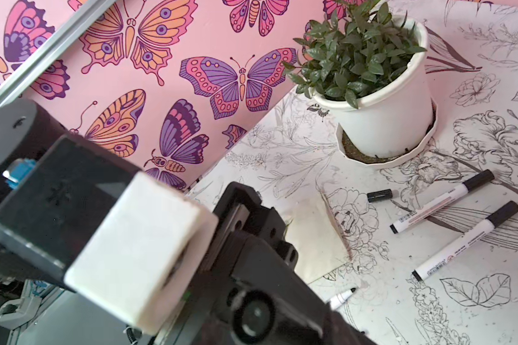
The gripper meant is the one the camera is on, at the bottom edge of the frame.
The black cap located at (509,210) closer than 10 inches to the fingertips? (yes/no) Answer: No.
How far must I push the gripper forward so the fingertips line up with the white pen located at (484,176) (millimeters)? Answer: 266 millimeters.
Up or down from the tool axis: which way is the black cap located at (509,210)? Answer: Down.
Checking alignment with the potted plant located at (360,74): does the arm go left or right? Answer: Right.
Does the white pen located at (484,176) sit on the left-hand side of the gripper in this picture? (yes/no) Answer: No.
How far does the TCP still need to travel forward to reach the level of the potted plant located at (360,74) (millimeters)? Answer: 324 millimeters.
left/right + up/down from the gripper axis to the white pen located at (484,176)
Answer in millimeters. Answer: 273 millimeters right, then 105 millimeters down.
